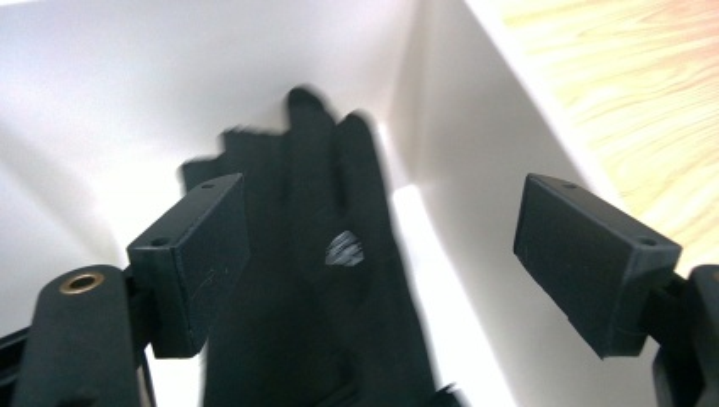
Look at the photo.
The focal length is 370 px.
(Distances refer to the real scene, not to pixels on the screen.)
I want to know how far point (655,31) is from point (128,172).
Answer: 48.5 cm.
Measure point (584,243) to point (248,27), straight line.
Answer: 15.9 cm.
Is point (22,194) located more distant from the camera compared to point (655,31)?
Answer: No.
